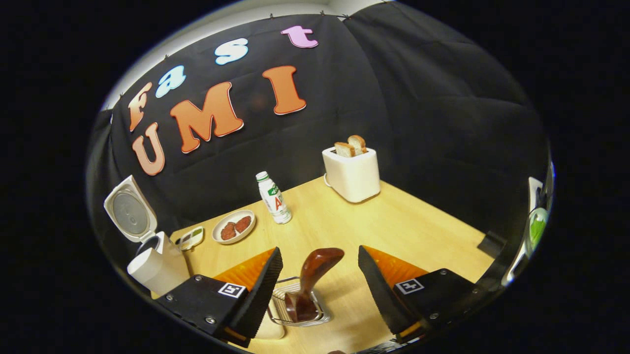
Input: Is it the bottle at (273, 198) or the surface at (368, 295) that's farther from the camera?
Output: The bottle at (273, 198), I'd say.
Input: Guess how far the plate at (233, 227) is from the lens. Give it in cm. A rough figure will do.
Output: Estimated at 51 cm.
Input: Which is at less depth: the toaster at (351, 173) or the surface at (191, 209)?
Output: The toaster at (351, 173) is the nearer one.
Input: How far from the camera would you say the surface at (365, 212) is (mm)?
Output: Roughly 426 mm from the viewpoint.
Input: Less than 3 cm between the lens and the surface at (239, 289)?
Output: No.
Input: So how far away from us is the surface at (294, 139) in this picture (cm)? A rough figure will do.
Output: Its depth is about 72 cm.
